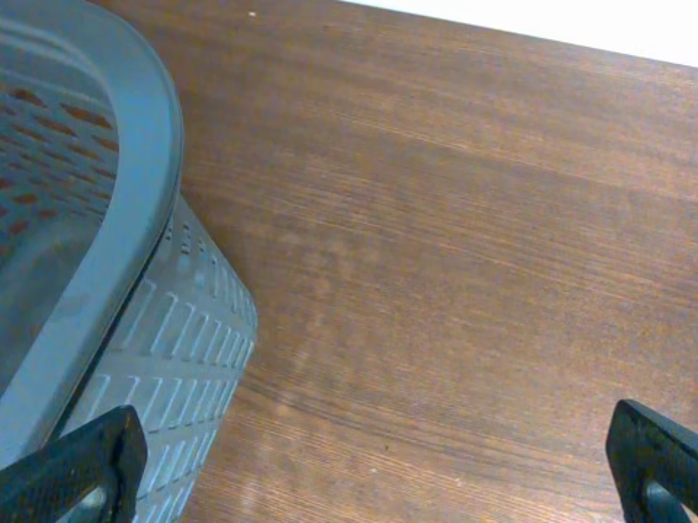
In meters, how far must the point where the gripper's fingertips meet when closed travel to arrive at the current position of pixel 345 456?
0.312

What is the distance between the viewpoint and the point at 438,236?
428 millimetres

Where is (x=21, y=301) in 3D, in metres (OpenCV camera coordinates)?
(-0.278, 0.034, 0.417)

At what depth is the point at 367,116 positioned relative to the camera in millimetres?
476

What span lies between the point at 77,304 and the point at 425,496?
316mm

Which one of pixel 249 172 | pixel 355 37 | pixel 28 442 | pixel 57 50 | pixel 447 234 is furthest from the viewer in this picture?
pixel 355 37

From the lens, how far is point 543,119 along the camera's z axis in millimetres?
452

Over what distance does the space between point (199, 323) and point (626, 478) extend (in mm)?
214

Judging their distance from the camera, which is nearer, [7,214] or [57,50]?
[57,50]

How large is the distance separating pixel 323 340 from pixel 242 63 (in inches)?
12.36

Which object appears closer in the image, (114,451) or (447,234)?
(114,451)

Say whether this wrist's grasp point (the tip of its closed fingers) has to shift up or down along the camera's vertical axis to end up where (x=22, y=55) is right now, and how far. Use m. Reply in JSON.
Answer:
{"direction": "up", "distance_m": 0.111}

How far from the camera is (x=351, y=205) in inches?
17.64

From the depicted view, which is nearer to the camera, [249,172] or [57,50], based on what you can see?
[57,50]

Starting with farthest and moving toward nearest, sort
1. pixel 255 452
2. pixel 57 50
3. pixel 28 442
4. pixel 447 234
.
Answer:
pixel 447 234
pixel 255 452
pixel 57 50
pixel 28 442

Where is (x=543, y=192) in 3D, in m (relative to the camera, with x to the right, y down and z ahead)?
(0.181, -0.065, 0.429)

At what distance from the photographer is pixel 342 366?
403mm

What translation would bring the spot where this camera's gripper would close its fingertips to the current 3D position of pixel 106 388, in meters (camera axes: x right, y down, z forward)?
(-0.094, 0.013, 0.083)

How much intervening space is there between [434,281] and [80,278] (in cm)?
31.7

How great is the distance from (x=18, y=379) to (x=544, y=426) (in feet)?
1.169

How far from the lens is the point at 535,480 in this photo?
35.8cm

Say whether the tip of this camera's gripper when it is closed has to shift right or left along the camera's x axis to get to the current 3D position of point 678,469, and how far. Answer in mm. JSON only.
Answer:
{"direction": "right", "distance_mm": 47}

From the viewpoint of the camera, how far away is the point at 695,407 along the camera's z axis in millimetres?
358

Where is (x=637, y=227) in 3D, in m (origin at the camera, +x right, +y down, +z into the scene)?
(0.261, -0.031, 0.408)

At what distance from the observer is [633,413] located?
8.4 cm

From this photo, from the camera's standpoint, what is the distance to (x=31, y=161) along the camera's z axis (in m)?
0.326

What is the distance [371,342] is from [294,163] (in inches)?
7.55
